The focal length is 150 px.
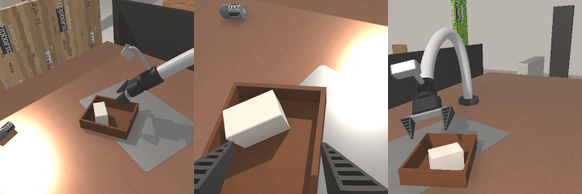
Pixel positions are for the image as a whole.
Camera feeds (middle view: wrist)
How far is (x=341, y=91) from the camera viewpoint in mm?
227

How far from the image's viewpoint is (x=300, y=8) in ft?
1.18

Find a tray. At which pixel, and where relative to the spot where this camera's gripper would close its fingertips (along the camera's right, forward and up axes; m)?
[280, 151], offset (-0.002, 0.064, -0.028)

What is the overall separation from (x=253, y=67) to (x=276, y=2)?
0.22 m

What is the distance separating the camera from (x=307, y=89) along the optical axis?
0.649ft

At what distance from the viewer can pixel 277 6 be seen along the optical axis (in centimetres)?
38.3

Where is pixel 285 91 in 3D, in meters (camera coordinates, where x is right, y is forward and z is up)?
(-0.007, 0.212, 0.007)

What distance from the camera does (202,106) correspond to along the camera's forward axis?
26.8cm

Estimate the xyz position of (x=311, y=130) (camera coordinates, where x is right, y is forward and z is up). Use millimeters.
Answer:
(27, 203, -45)

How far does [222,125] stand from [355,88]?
0.638 feet

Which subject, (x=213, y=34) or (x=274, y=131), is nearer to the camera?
(x=274, y=131)

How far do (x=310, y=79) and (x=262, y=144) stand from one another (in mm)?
123

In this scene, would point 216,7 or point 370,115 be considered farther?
point 216,7

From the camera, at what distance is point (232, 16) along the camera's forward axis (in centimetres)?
37.2

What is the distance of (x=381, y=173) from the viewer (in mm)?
167

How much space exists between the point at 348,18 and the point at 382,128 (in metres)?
0.23

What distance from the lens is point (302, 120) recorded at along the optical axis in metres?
0.21

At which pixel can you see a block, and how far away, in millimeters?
[254,120], 172 millimeters

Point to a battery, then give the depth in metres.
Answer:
(233, 11), 0.362 metres

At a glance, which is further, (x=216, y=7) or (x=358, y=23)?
(x=216, y=7)
